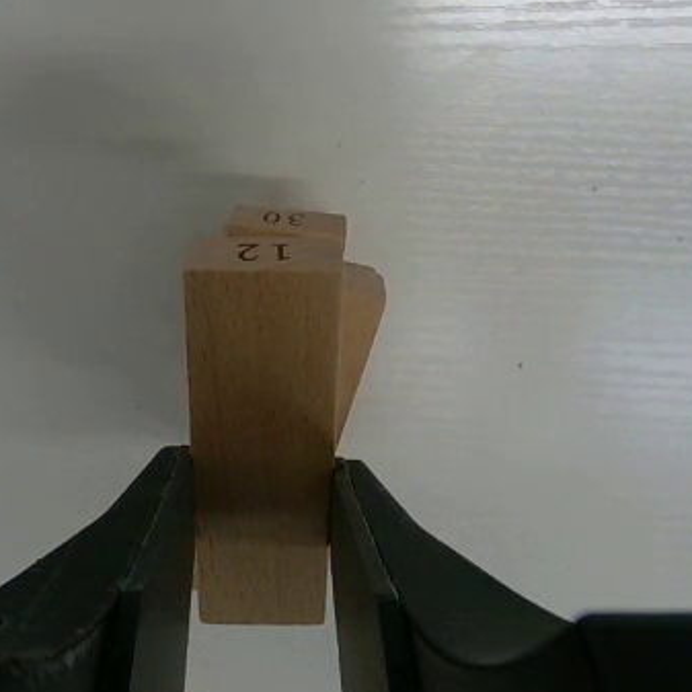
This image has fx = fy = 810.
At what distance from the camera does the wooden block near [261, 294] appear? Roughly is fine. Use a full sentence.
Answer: The z-distance from the camera to the wooden block near [261, 294] is 0.13 metres.
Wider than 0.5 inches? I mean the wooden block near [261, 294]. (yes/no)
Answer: yes
